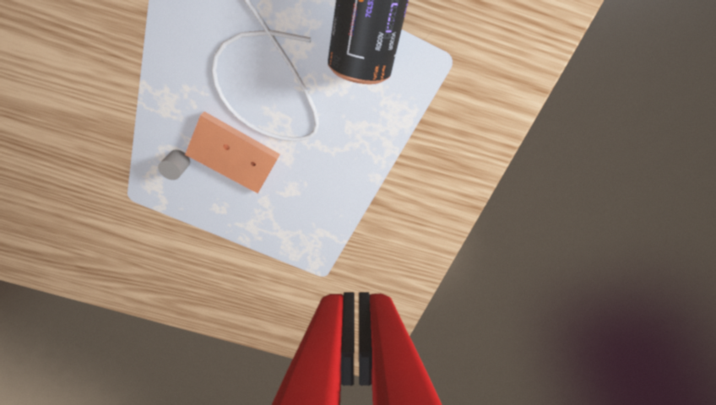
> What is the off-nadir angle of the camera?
approximately 38°
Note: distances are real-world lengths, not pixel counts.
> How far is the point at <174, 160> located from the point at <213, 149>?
approximately 0.04 meters
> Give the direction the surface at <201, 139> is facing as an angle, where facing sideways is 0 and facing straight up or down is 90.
approximately 90°
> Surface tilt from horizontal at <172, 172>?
approximately 0°
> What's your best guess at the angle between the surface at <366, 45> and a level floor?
approximately 7°
